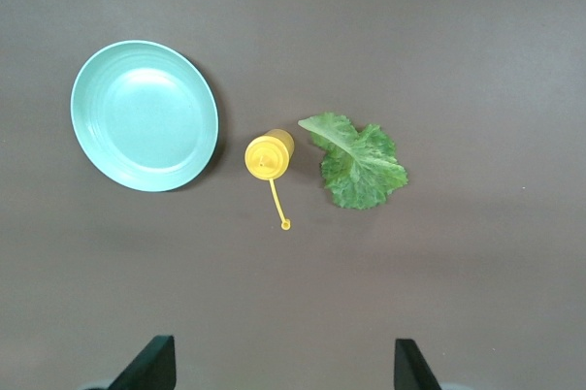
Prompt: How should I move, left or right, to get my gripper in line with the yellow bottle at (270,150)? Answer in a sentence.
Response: Relative to my fingers, the yellow bottle at (270,150) is on my left.

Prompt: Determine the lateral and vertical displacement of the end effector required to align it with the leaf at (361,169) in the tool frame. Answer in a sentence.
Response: In the end effector's frame, pointing the fingers straight at the leaf at (361,169) calls for a shift of 8.3cm right and 7.4cm up.

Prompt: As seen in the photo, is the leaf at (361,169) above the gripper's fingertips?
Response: Yes.

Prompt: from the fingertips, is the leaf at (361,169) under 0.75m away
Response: Yes

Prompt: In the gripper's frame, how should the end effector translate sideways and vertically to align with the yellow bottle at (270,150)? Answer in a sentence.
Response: To line the gripper up with the yellow bottle at (270,150) in its own frame, it should move 3.1cm left and 9.4cm up.

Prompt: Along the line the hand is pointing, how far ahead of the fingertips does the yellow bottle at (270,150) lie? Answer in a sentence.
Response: Depth-wise, along the approach, the yellow bottle at (270,150) lies in front of the fingers by 23.9cm.

